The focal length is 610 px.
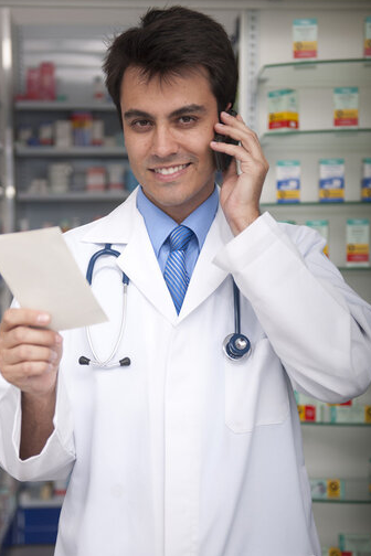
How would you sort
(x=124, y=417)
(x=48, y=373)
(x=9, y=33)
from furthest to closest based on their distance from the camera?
1. (x=9, y=33)
2. (x=124, y=417)
3. (x=48, y=373)

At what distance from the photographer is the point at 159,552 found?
4.33ft

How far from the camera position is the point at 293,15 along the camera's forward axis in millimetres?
2798

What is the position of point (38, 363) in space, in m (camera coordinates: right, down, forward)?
(-0.25, 0.15, 1.03)

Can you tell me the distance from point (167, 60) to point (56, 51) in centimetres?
436

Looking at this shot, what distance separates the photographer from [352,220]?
111 inches

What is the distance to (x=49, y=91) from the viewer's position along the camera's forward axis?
17.0 feet

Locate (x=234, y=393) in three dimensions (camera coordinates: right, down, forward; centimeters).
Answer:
(11, 26, 136)

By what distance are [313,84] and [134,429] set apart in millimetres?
2010

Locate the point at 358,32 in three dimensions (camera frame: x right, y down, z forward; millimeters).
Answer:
(785, -1115, 2795)

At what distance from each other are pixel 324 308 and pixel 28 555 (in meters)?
4.16

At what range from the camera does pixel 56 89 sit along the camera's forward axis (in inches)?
210

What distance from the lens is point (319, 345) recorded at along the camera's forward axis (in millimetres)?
1213

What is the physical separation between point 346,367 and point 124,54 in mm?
883

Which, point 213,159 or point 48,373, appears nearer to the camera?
point 48,373

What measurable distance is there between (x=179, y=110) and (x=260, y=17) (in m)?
1.66

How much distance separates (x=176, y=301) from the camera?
145 cm

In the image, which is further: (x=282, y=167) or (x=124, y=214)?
(x=282, y=167)

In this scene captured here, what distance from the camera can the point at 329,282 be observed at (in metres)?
1.32

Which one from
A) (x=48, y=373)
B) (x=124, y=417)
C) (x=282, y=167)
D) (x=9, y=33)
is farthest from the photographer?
(x=9, y=33)

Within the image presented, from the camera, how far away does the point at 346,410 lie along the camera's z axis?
278 centimetres

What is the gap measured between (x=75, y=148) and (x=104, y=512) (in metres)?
4.06

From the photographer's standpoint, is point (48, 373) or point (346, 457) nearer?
point (48, 373)
